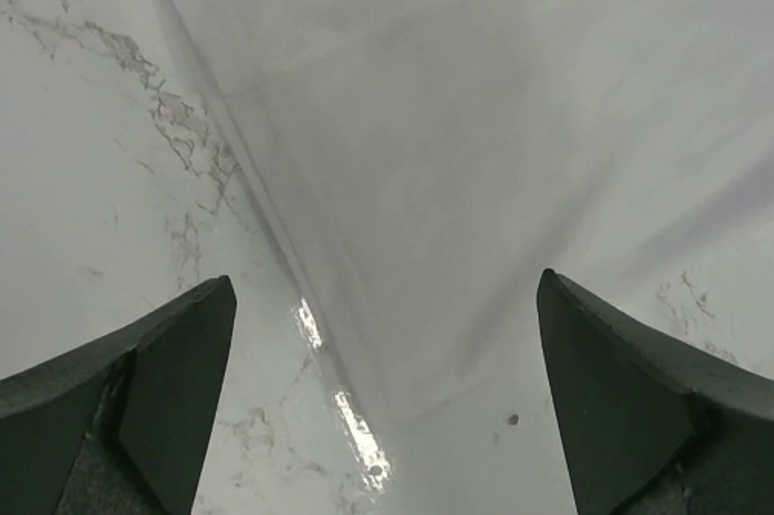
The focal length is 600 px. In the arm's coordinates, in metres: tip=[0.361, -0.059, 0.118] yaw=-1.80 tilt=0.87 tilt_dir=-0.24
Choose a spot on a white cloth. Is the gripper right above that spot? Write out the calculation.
White cloth: pixel (497, 64)
Going straight down, the gripper lands at: (381, 257)
Error right in the picture ~ 0.050 m
Error up in the picture ~ 0.080 m
Picture right, in the arm's axes = (cos(yaw), sin(yaw)) = (cos(-1.80), sin(-1.80)) = (-0.227, -0.974)
Picture up, in the arm's axes = (-sin(yaw), cos(yaw)) = (0.974, -0.227)
Move = error right * picture right + error up * picture up = 0.050 * (-0.227, -0.974) + 0.080 * (0.974, -0.227) = (0.067, -0.067) m
Goal = tip + move = (0.361, -0.059) + (0.067, -0.067) = (0.428, -0.126) m
Length of the move = sqrt(0.067**2 + (-0.067)**2) = 0.095 m
Lined up (within 0.02 m)? 0.095 >= 0.02, so no
